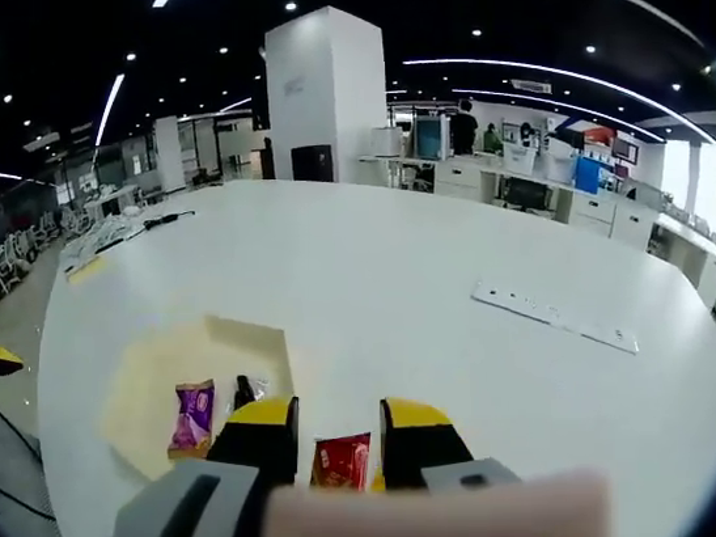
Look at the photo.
Estimate depth: the spot at pixel (513, 290). (Unit: cm) No need to be exact. Don't use digits.
Answer:
Thirty-eight centimetres.
Could you check if the spot at pixel (428, 203) is closer to the camera than 100 centimetres?
Answer:
Yes.
Tell me if the spot at pixel (329, 451) is nearer to the camera than 5.8 centimetres.
Answer:
No.
Work out whether the spot at pixel (320, 164) or the spot at pixel (375, 252) is the more distant one.
Answer:
The spot at pixel (320, 164).
How much distance separates the camera from the spot at pixel (521, 92)? (Unit: cm) No need to be exact. Don't use digits.
Answer:
Four hundred fifty-six centimetres.
What depth would a depth sensor at the camera report for the spot at pixel (541, 122)? (Unit: cm) No need to be exact. Don't use digits.
Answer:
Four hundred sixty-nine centimetres.
